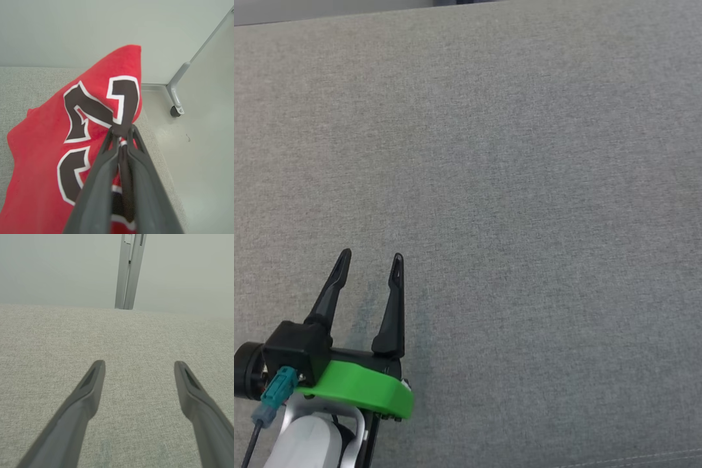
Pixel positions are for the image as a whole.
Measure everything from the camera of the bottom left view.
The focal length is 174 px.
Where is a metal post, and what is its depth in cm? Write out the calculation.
Pixel: (130, 269)
Edge pixels: (118, 269), (139, 272)
Size in pixels = √((139 − 118)² + (272 − 269)²) = 21 px
Real size ≈ 7.6 cm
Depth = focal length × real size / size in pixels = 174 × 7.6 / 21 = 63.0 cm
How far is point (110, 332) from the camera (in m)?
0.284
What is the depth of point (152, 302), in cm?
71.2
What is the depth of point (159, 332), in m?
0.313
